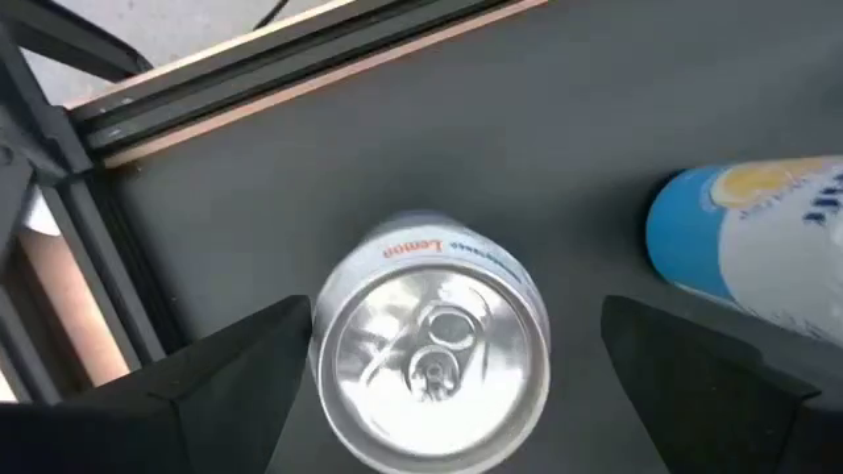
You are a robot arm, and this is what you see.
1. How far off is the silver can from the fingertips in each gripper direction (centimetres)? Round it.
Left 1 cm, then down 0 cm, then back 1 cm.
